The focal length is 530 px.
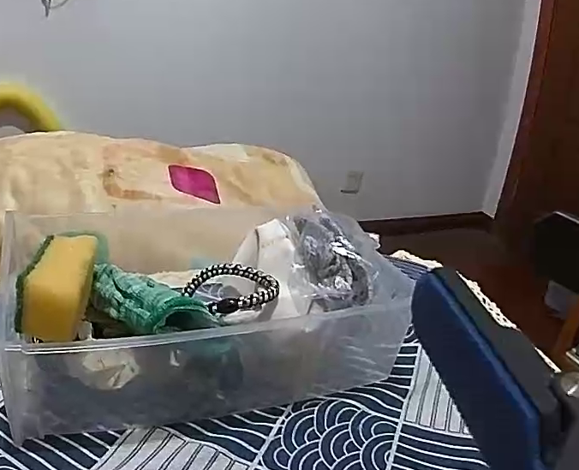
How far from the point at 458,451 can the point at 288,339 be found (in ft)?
0.449

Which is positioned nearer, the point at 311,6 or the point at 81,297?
the point at 81,297

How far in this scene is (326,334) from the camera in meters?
0.308

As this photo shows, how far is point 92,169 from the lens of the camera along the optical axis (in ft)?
2.581

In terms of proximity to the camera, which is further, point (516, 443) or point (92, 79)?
point (92, 79)

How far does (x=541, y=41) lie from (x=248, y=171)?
1.836 metres

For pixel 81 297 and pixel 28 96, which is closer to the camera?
pixel 81 297

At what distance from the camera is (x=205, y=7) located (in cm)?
152.0

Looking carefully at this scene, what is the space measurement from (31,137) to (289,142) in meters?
1.169

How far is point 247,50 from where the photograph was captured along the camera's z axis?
5.413 ft

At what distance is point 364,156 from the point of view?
6.784 ft

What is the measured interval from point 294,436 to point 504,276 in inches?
79.72

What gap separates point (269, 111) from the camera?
178.9cm

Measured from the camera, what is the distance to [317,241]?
1.093ft

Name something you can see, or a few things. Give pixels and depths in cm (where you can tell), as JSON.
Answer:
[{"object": "clear plastic box", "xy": [197, 383]}, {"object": "yellow sponge", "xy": [60, 285], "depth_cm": 23.3}, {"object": "green knitted cloth", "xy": [141, 298], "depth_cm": 28.4}, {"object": "black-and-white braided band", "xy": [240, 285]}]

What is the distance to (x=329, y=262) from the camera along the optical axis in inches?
12.76

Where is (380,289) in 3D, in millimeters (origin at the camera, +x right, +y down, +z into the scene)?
(60, 37, 341)

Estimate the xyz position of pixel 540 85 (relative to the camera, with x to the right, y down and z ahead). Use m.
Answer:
(1.172, -0.614, 2.157)
